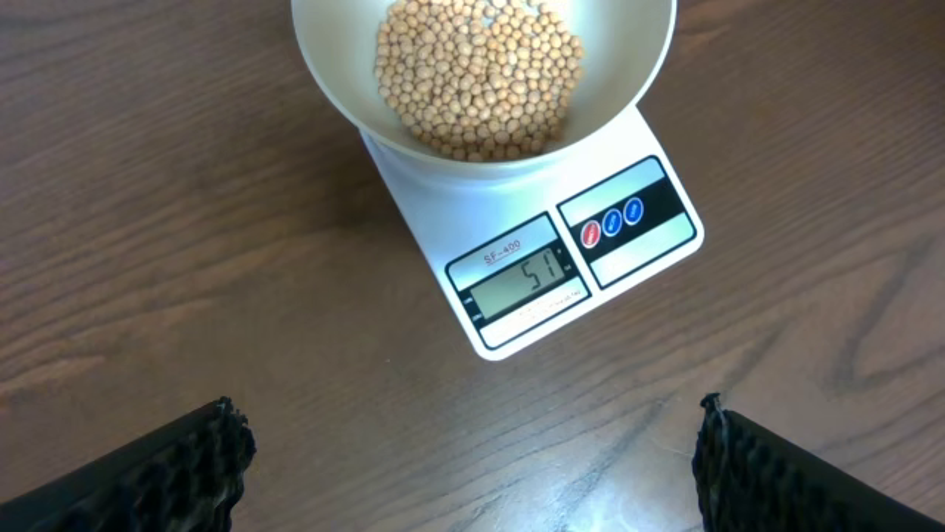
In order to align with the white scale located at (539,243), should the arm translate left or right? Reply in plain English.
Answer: In this image, the white scale located at (539,243) sits on the gripper's right.
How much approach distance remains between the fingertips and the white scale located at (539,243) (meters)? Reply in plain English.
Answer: To be level with the white scale located at (539,243), the gripper must still advance 0.181 m.
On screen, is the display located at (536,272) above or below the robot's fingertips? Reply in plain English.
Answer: In the shot, the display located at (536,272) is above the robot's fingertips.
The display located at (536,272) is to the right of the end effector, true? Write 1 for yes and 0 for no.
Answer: 1
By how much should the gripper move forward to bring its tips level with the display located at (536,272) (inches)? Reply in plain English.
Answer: Depth-wise, along the approach, the display located at (536,272) lies in front of the fingers by 6.8 in.
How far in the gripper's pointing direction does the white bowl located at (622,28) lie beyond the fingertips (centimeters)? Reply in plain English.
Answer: The gripper's remaining advance to be level with the white bowl located at (622,28) is 19.3 cm.
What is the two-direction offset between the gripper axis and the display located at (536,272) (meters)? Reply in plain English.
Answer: Aligning the claw with the display located at (536,272) in the tool frame takes 0.034 m right and 0.051 m down.
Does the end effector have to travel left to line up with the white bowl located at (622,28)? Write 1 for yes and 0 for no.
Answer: 0
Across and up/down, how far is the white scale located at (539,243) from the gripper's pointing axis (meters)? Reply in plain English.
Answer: Aligning the claw with the white scale located at (539,243) in gripper coordinates takes 0.036 m right and 0.036 m down.
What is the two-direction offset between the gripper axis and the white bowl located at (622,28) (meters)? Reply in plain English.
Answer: Aligning the claw with the white bowl located at (622,28) in the gripper's frame takes 0.072 m right and 0.074 m up.
